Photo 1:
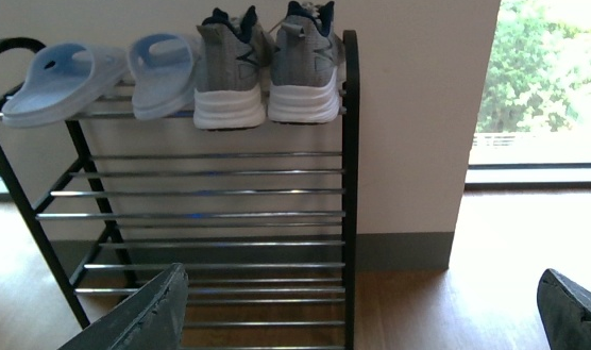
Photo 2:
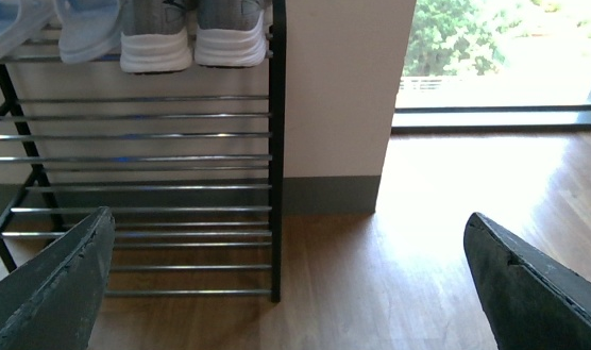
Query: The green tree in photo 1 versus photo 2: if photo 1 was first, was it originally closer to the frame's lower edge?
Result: Yes.
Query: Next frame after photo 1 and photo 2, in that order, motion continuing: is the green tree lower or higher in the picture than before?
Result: Higher.
